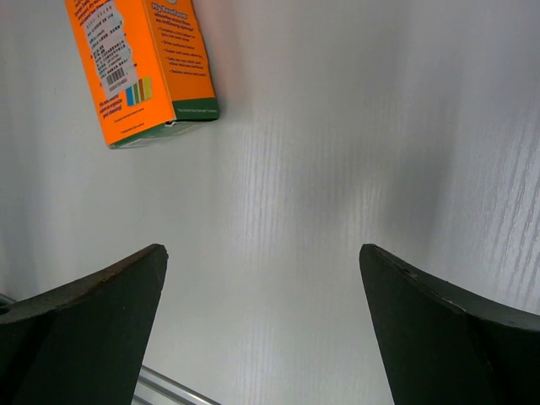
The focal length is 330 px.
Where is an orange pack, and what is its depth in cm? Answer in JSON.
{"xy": [141, 46], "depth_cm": 19.4}
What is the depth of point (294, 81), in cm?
20.7
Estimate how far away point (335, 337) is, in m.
0.232
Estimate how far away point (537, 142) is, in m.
0.158
